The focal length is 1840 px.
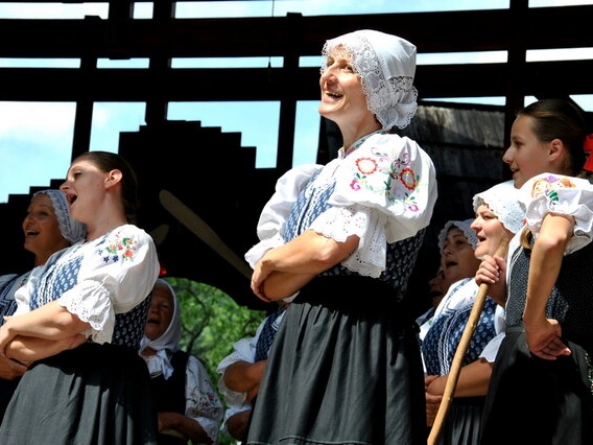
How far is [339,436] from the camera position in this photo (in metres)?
4.86

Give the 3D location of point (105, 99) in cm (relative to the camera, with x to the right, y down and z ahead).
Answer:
(-108, -70, 1045)

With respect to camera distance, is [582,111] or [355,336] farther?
[582,111]

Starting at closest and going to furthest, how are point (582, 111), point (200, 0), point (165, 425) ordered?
point (582, 111) → point (165, 425) → point (200, 0)

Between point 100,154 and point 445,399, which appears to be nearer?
point 445,399

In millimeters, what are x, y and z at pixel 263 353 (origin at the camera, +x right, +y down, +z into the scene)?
(-145, 578, 8107)

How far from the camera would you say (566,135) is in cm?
596

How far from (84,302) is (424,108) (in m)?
6.66

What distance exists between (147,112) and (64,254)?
410 cm

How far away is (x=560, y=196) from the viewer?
5343mm

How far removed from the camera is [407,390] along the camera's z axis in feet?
16.4

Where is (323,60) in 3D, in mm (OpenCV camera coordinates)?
(84, -510, 5779)

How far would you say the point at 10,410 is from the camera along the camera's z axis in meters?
6.28

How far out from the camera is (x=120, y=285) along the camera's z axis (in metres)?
6.18

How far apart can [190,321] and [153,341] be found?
983 inches

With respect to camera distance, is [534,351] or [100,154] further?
[100,154]

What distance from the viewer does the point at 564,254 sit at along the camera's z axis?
17.7 ft

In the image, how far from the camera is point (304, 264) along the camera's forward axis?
5038mm

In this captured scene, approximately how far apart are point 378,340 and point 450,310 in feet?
6.44

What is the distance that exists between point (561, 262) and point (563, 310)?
0.20m

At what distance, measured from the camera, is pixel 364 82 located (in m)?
5.47

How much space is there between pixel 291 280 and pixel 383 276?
26cm

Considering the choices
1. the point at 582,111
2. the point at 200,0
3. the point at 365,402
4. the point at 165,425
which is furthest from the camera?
the point at 200,0
